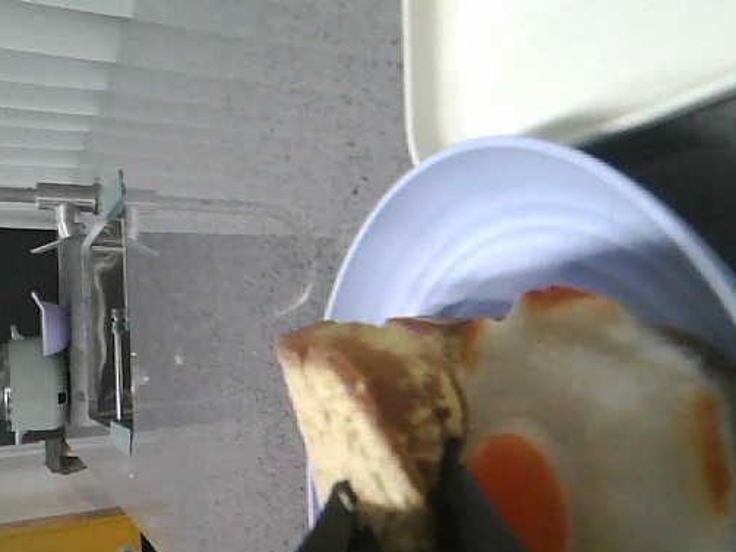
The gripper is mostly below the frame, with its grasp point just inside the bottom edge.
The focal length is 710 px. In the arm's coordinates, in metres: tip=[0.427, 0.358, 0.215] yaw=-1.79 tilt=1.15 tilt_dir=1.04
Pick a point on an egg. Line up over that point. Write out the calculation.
Egg: pixel (602, 483)
Where the gripper would land: (698, 475)
Gap right in the picture ≈ 0.015 m (measured parallel to the ground, though from here the point appears left of the landing spot)
Gap up in the picture ≈ 0.007 m
Picture right, in the arm's axes = (cos(yaw), sin(yaw)) = (cos(-1.79), sin(-1.79)) = (-0.217, -0.976)
Picture up, in the arm's axes = (-sin(yaw), cos(yaw)) = (0.976, -0.217)
Move = gap right · picture right + gap up · picture up = 0.015 · (-0.217, -0.976) + 0.007 · (0.976, -0.217) = (0.004, -0.016) m
Target = tip + move = (0.427, 0.358) + (0.004, -0.016) = (0.431, 0.342) m
Distance to move = √(0.004² + (-0.016)²) = 0.016 m
Lined up already (within 0.02 m)? 0.016 < 0.02, so yes
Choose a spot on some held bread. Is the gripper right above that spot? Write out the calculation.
Held bread: pixel (369, 419)
Where the gripper would land: (698, 475)
Gap right in the picture ≈ 0.016 m (measured parallel to the ground, though from here the point appears left of the landing spot)
Gap up in the picture ≈ 0.023 m
Picture right, in the arm's axes = (cos(yaw), sin(yaw)) = (cos(-1.79), sin(-1.79)) = (-0.217, -0.976)
Picture up, in the arm's axes = (-sin(yaw), cos(yaw)) = (0.976, -0.217)
Move = gap right · picture right + gap up · picture up = 0.016 · (-0.217, -0.976) + 0.023 · (0.976, -0.217) = (0.019, -0.021) m
Target = tip + move = (0.427, 0.358) + (0.019, -0.021) = (0.446, 0.337) m
Distance to move = √(0.019² + (-0.021)²) = 0.028 m
Lined up (within 0.02 m)? 0.028 ≥ 0.02, so no
